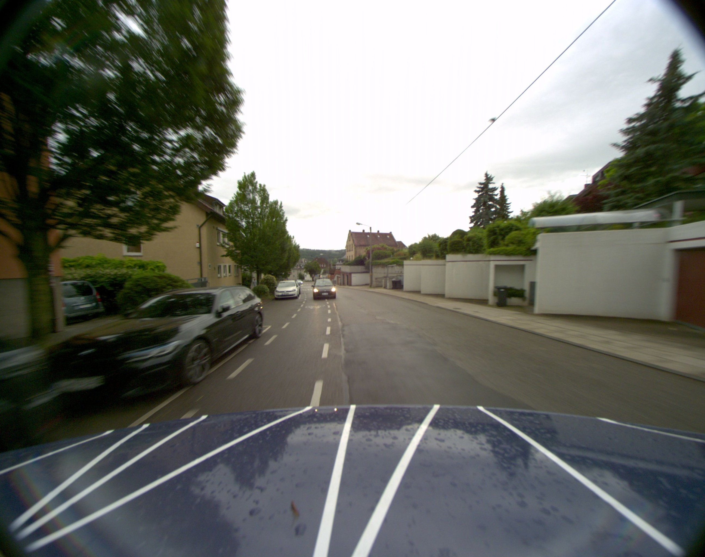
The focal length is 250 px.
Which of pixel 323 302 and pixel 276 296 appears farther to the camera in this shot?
pixel 276 296

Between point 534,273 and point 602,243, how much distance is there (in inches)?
119

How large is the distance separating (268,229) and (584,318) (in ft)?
67.7

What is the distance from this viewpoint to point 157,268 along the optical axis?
43.0 feet

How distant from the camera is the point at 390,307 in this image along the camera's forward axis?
39.2 feet

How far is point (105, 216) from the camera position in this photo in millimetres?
5542

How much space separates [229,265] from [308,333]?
19.2 meters

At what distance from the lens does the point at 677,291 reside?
7104 mm

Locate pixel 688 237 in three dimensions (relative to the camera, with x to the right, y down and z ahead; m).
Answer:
(8.92, -1.17, 6.61)

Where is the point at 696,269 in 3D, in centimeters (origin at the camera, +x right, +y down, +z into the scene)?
(905, -31, 654)

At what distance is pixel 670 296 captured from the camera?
7.18 meters

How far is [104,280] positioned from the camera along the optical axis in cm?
1149

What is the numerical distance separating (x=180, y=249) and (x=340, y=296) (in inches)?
479

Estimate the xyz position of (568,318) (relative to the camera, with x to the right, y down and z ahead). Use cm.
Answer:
(724, 124, 834)

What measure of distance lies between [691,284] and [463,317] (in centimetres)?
573

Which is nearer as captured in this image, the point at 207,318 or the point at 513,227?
the point at 207,318

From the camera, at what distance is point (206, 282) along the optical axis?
1796cm

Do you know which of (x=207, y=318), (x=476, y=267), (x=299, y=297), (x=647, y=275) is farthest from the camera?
(x=299, y=297)

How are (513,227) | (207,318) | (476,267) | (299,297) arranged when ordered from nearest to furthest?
(207,318)
(513,227)
(476,267)
(299,297)

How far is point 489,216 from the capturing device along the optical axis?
31438 mm

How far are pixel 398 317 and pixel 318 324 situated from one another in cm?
302

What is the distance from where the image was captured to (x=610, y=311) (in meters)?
7.92

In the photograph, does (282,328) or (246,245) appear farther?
(246,245)
